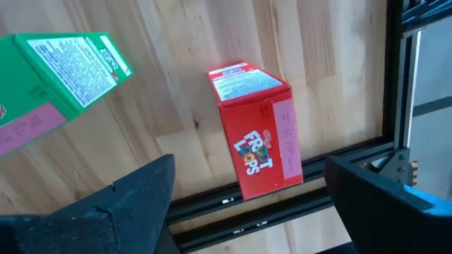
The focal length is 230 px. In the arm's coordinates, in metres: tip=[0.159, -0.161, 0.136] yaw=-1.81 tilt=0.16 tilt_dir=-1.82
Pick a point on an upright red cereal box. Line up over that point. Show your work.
Upright red cereal box: at (258, 134)
Where the gripper would land: (241, 144)
Error right in the picture: about 0.010 m
Error up in the picture: about 0.006 m
Picture right, in the arm's axes = (cos(yaw), sin(yaw)) = (cos(-1.81), sin(-1.81)) = (-0.237, -0.972)
Picture up, in the arm's axes = (-sin(yaw), cos(yaw)) = (0.972, -0.237)
Move = error right * picture right + error up * picture up = 0.010 * (-0.237, -0.972) + 0.006 * (0.972, -0.237) = (0.003, -0.011) m
New position = tip + move = (0.159, -0.161) + (0.003, -0.011) = (0.162, -0.172) m
Distance to move = sqrt(0.003^2 + (-0.011)^2) = 0.011 m
Lined up already (within 0.02 m)? 0.011 < 0.02, so yes
